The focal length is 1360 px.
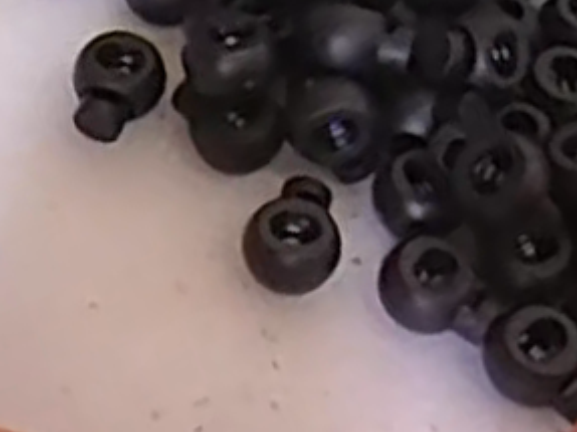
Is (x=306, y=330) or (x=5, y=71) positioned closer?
(x=306, y=330)

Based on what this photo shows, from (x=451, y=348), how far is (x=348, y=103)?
53mm

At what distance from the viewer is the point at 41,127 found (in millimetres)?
289

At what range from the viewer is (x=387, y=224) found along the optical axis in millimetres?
280

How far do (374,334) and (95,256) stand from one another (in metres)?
0.058

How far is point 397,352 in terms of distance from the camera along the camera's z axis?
269 mm

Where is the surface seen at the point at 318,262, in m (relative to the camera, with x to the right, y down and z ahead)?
(0.006, 0.009, 0.269)

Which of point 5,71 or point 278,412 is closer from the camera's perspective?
point 278,412

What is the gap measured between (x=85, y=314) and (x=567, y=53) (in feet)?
0.395

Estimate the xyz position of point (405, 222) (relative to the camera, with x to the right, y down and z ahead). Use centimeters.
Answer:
(2.4, 0.1, 27.8)

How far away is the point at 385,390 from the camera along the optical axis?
264 mm

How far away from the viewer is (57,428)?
0.251m

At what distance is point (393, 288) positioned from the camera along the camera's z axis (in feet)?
0.872

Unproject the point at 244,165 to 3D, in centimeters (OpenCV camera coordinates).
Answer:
(-0.9, -1.0, 28.4)

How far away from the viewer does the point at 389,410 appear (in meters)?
0.262

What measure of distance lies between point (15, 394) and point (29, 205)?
0.043 metres

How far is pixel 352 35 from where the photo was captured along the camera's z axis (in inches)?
10.90

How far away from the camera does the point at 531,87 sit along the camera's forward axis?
29.5cm

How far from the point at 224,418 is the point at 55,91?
8.4 cm

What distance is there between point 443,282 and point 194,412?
5.4 cm
